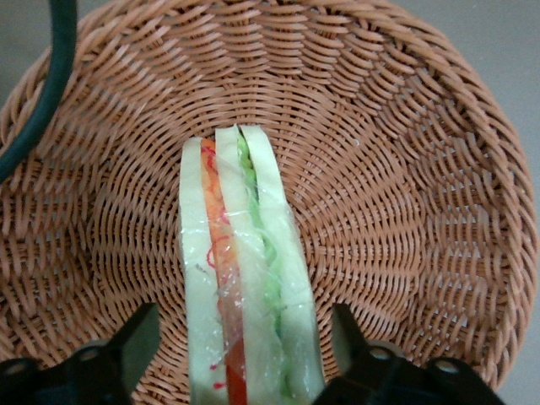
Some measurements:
Prompt: Starting from the current fingertip position, how should the arm move in the gripper frame to reach the basket near (405, 195)? Use a full sentence.
Response: In gripper coordinates, the offset from the fingertips to the basket near (405, 195) is 3.8 inches to the right, 2.1 inches up and 1.9 inches forward.

Prompt: i need the depth for the sandwich near (245, 278)
Use a full sentence.
Response: Looking through the camera, the sandwich near (245, 278) is about 5.1 inches away.

Prompt: Do the fingers need to come up or go down in the wrist cam's view to aim at the sandwich near (245, 278)? Use a full sentence.
Response: In my own camera frame, to point at the sandwich near (245, 278) I have to go up.

